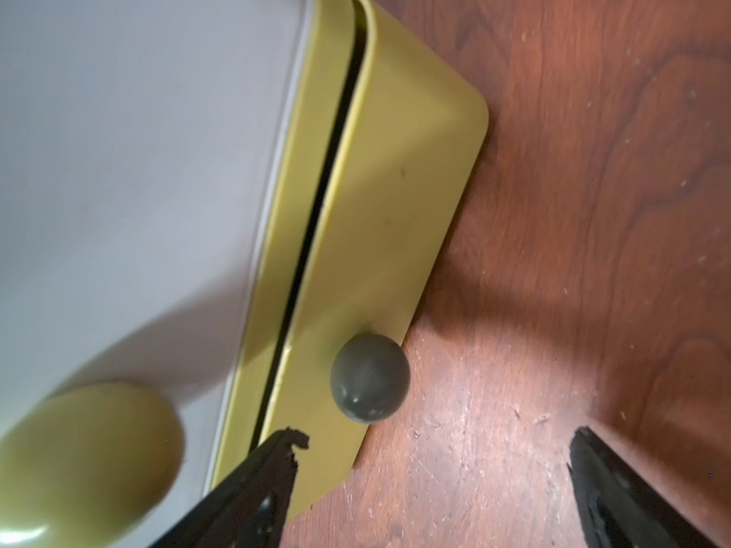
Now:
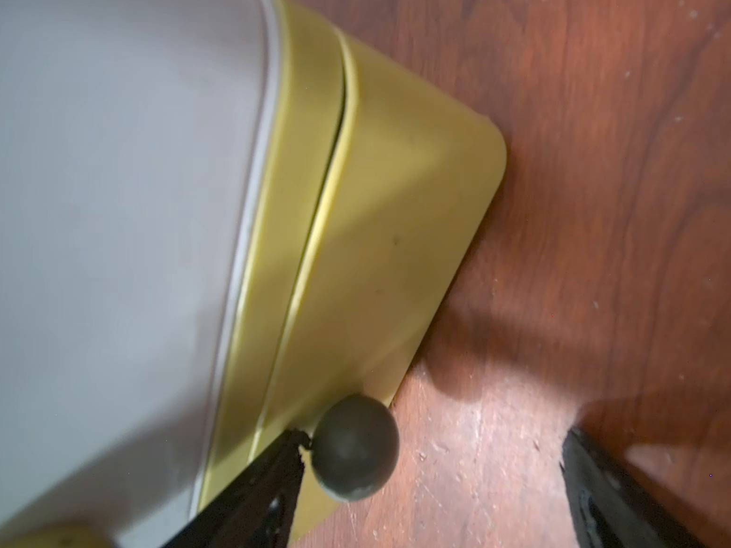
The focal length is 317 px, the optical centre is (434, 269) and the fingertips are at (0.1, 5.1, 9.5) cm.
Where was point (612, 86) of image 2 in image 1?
[577, 113]
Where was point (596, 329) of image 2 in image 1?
[565, 311]
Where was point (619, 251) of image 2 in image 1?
[583, 245]
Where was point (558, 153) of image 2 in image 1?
[535, 165]
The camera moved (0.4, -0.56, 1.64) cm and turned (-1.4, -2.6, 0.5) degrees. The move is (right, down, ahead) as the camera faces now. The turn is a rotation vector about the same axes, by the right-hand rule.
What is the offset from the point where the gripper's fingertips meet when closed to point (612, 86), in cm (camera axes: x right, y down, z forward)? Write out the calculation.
Same point in image 1: (577, 113)
Lens distortion: small
Without the rotation = (577, 113) rotated by (1.4, 2.6, -0.5) degrees = (595, 98)
Shift in x = 595 - 612 = -17 px
Pixels from centre = 595 - 434 = 161 px
Depth = (focal length × move right - pixels from centre × move ahead) / shift = (317 × 0.4 - 161 × 1.64) / (-17) = (126.8 - 264.04) / (-17) = -137.24 / (-17) = 8.1 cm
Right of the camera ≈ 4.5 cm
Down from the camera ≈ -4.4 cm
From the fingertips = (right, down, depth) - fingertips = (4.5, -4.4, 8.1) - (0.1, 5.1, 9.5) = (4.4, -9.5, -1.4) cm
Between the fingers? no
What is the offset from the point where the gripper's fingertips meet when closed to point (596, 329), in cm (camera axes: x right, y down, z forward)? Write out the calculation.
Same point in image 1: (565, 311)
Lens distortion: small
Without the rotation = (565, 311) rotated by (1.4, 2.6, -0.5) degrees = (582, 303)
Shift in y = 303 - 329 = -26 px
Pixels from centre = 303 - 269 = 34 px
Depth = (focal length × move down - pixels from centre × move ahead) / shift = (317 × (-0.56) - 34 × 1.64) / (-26) = (-177.52 - 55.76) / (-26) = -233.28 / (-26) = 9.0 cm
Right of the camera = (x - centre x) × depth / focal length = (596 - 434) × 9.0 / 317 = 4.6 cm
Down from the camera = (y - centre y) × depth / focal length = (329 - 269) × 9.0 / 317 = 1.7 cm
From the fingertips = (right, down, depth) - fingertips = (4.6, 1.7, 9.0) - (0.1, 5.1, 9.5) = (4.5, -3.4, -0.5) cm
Between the fingers? no
